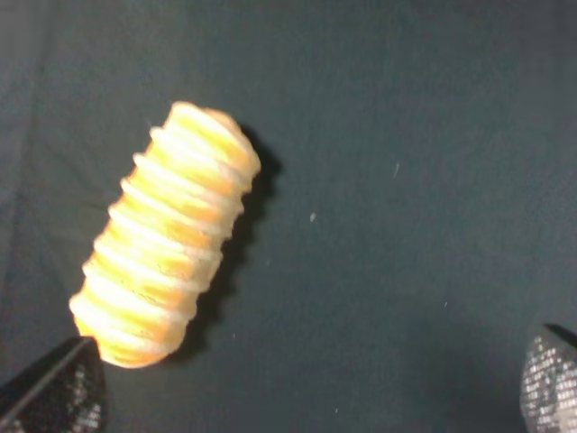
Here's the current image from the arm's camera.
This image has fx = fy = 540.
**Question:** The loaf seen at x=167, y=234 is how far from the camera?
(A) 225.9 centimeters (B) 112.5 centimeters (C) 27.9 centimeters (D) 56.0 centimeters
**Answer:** (C) 27.9 centimeters

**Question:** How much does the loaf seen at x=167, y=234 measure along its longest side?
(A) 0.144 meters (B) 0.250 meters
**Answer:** (A) 0.144 meters

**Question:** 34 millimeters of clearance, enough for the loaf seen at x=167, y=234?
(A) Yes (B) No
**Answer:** (B) No

